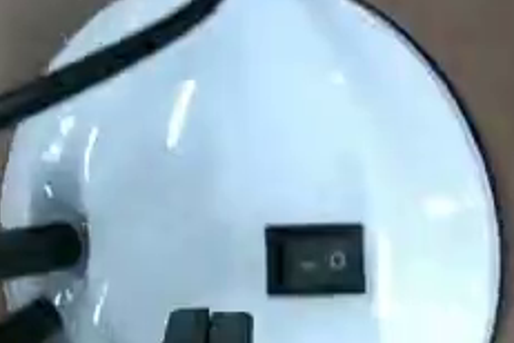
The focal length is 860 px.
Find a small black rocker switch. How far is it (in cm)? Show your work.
Location: (312, 261)
Opposite edges: (268, 262), (364, 258)
Span in the image = √((364 - 268)² + (262 - 258)²) = 96 px
True span ≈ 2.2 cm
Depth = focal length · true span / span in the image = 860 · 2.2 / 96 = 19.7 cm
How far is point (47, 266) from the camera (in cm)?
21.7
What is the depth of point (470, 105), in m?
0.200
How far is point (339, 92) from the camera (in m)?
0.203
